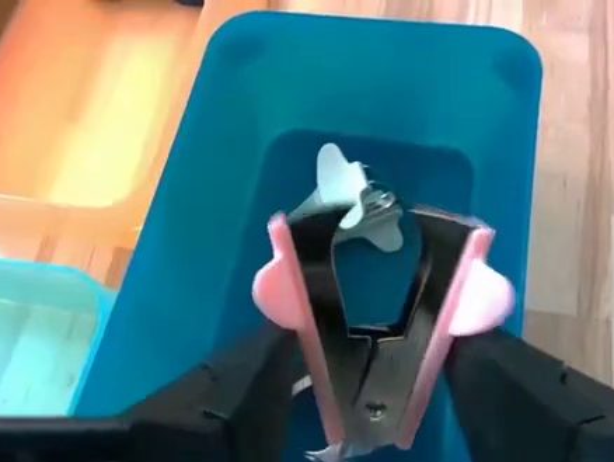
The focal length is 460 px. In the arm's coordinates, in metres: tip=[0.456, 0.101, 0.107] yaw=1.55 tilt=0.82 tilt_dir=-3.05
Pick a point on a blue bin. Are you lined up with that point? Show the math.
Blue bin: at (227, 167)
Going straight down, the gripper lands at: (370, 336)
Error right in the picture ≈ -0.061 m
Error up in the picture ≈ 0.093 m
Picture right, in the arm's axes = (cos(yaw), sin(yaw)) = (cos(1.55), sin(1.55)) = (0.021, 1.000)
Picture up, in the arm's axes = (-sin(yaw), cos(yaw)) = (-1.000, 0.021)
Move = error right × picture right + error up × picture up = -0.061 × (0.021, 1.000) + 0.093 × (-1.000, 0.021) = (-0.094, -0.059) m
Target = tip + move = (0.456, 0.101) + (-0.094, -0.059) = (0.362, 0.042) m
Length of the move = √((-0.094)² + (-0.059)²) = 0.111 m
Lined up (within 0.02 m)? 0.111 ≥ 0.02, so no
